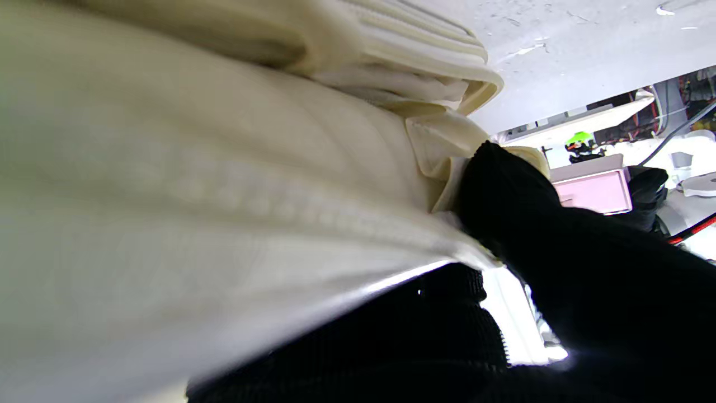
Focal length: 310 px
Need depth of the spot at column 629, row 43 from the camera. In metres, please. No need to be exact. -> Close to 0.38 metres.
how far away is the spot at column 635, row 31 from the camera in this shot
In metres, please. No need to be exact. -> Looks like 0.33 metres.
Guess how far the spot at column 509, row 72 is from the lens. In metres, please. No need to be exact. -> Roughly 0.37 metres.
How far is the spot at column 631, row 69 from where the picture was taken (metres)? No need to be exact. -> Close to 0.53 metres.
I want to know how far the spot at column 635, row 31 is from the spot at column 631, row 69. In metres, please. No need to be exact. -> I get 0.26 metres.
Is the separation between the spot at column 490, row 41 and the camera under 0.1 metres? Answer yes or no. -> No.
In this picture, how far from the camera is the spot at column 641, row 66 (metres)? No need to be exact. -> Its depth is about 0.53 metres.
